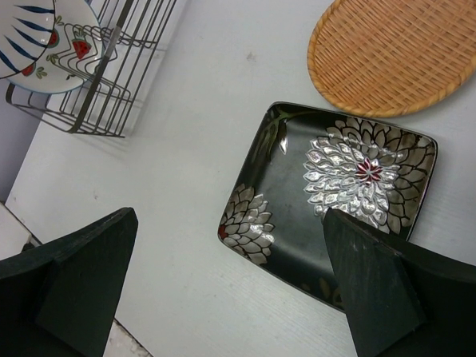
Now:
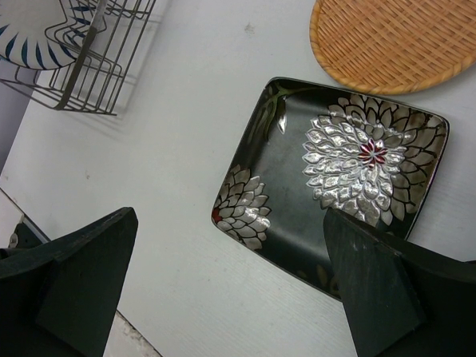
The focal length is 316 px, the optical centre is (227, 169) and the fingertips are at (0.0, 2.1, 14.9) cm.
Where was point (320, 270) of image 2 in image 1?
[323, 283]
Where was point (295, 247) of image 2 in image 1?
[298, 262]
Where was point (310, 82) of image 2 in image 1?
[308, 106]
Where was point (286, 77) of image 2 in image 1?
[286, 102]
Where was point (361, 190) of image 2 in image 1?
[359, 206]
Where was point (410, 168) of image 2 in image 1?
[404, 185]
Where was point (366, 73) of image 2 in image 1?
[361, 98]
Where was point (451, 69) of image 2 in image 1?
[437, 94]
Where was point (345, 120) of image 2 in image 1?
[342, 141]
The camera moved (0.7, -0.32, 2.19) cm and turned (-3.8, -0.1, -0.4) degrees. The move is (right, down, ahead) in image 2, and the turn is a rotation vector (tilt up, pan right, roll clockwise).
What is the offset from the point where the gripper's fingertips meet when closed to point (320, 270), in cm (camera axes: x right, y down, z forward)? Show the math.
In image 1: (323, 283)
Lens distortion: small
Without the rotation = (323, 283) rotated by (3.8, 0.1, 0.4) degrees = (321, 261)
Shift in y = 261 - 270 = -9 px, too small to triangulate
Estimated depth: about 30.6 cm
Right of the camera = (x - centre x) * depth / focal length = (320 - 227) * 30.6 / 316 = 9.0 cm
Down from the camera = (y - centre y) * depth / focal length = (270 - 169) * 30.6 / 316 = 9.8 cm
From the fingertips = (right, down, depth) - fingertips = (9.0, 9.8, 30.6) - (0.0, 2.1, 14.9) = (9.0, 7.7, 15.7) cm
Would closing now pinch that exact spot? no
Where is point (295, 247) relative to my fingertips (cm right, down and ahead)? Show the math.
In image 1: (298, 262)
Lens distortion: small
Without the rotation = (298, 262) rotated by (3.8, 0.1, 0.4) degrees = (297, 240)
Shift in y = 240 - 247 = -7 px, too small to triangulate
Estimated depth: about 32.8 cm
Right of the camera = (x - centre x) * depth / focal length = (295 - 227) * 32.8 / 316 = 7.1 cm
Down from the camera = (y - centre y) * depth / focal length = (247 - 169) * 32.8 / 316 = 8.1 cm
From the fingertips = (right, down, depth) - fingertips = (7.1, 8.1, 32.8) - (0.0, 2.1, 14.9) = (7.1, 6.0, 17.9) cm
Would closing now pinch that exact spot? no
